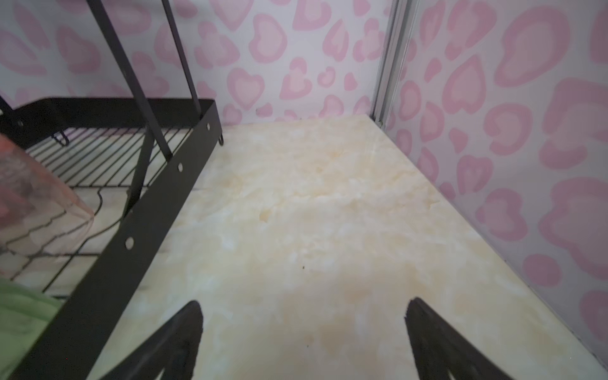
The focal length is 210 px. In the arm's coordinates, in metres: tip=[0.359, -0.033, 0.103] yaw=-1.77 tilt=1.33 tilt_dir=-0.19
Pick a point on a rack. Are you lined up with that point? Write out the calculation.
Rack: at (132, 230)
Going straight down, the gripper lands at: (302, 369)
Offset right in the picture ≈ -0.137 m
Offset up in the picture ≈ 0.073 m
Picture right, in the arm's axes = (cos(yaw), sin(yaw)) = (cos(-1.77), sin(-1.77)) = (-0.198, -0.980)
Picture up, in the arm's axes = (-sin(yaw), cos(yaw)) = (0.980, -0.198)
Move = offset right * picture right + offset up * picture up = -0.137 * (-0.198, -0.980) + 0.073 * (0.980, -0.198) = (0.099, 0.120) m
Goal = tip + move = (0.359, -0.033) + (0.099, 0.120) = (0.458, 0.087) m
Length of the move = sqrt(0.099^2 + 0.120^2) = 0.156 m
Lined up (within 0.02 m)? 0.156 >= 0.02, so no
